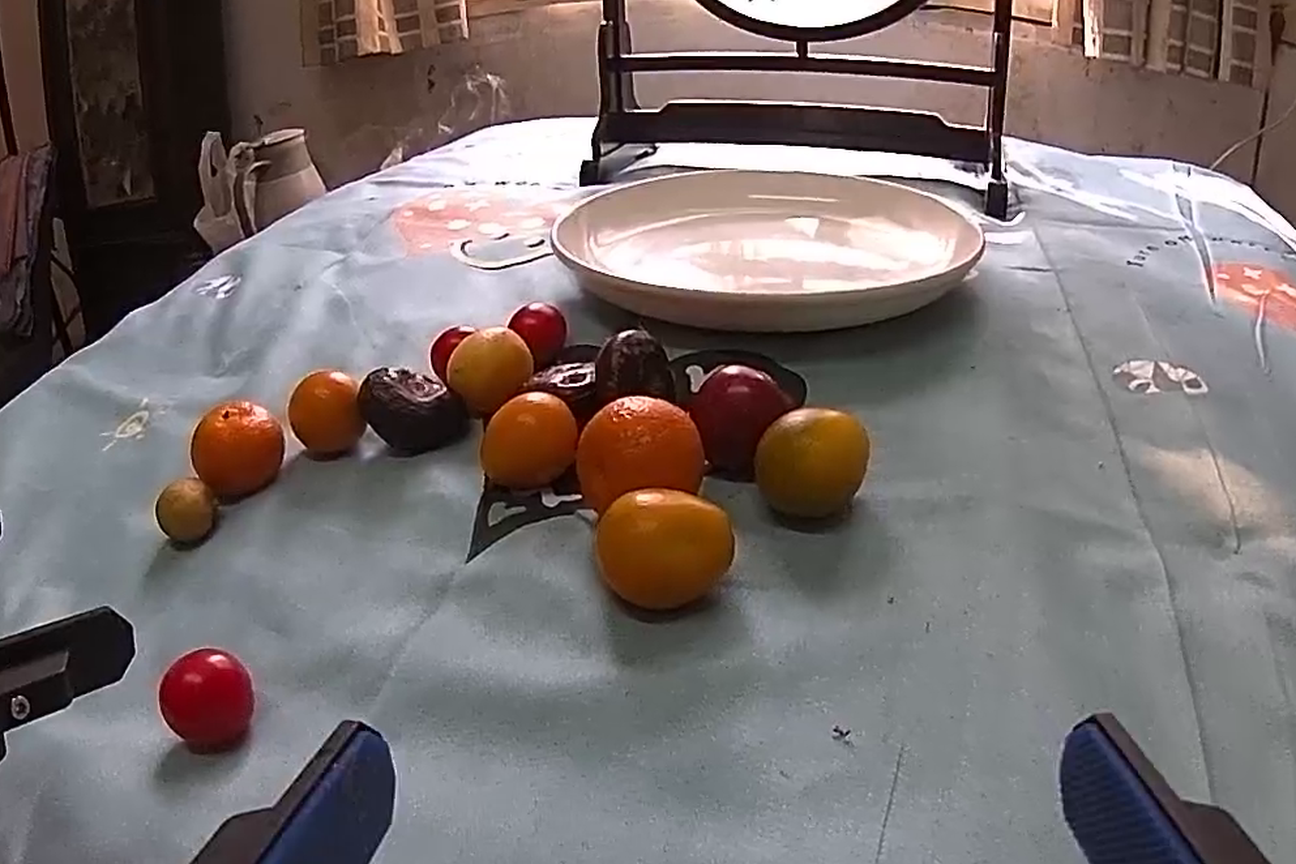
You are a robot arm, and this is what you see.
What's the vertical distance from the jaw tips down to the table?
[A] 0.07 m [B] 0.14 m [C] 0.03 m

A

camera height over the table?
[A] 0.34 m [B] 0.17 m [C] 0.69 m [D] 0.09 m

B

